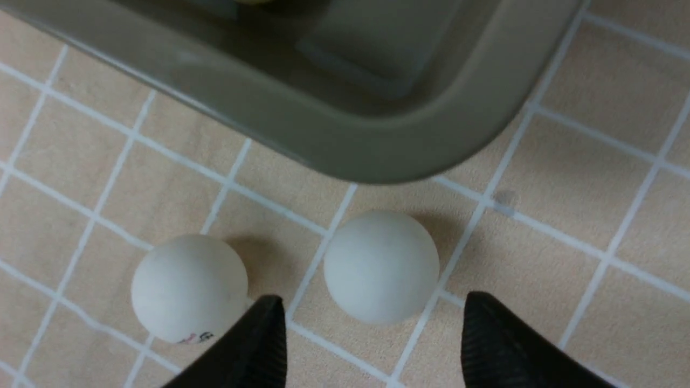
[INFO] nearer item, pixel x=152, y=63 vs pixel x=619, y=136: pixel x=152, y=63
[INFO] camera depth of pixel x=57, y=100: 22 cm
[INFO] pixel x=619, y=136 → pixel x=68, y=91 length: 23 cm
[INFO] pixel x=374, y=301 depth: 16 cm
